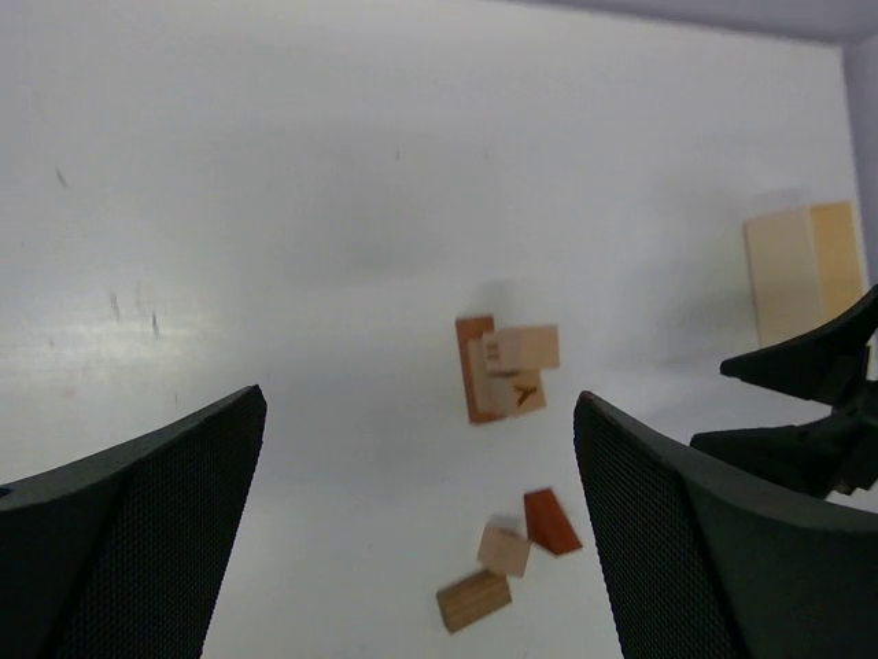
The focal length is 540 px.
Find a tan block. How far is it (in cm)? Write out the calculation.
Pixel: (504, 552)
Endpoints: (481, 545), (527, 559)
Span in pixels = √((527 − 481)² + (559 − 545)²) = 48 px
Actual span ≈ 3.8 cm
Depth = focal length × actual span ÷ span in pixels = 540 × 3.8 ÷ 48 = 42.8 cm
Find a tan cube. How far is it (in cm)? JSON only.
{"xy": [528, 346], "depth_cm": 37.7}
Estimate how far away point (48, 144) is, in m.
0.341
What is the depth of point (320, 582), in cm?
40.0
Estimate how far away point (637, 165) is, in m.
0.515
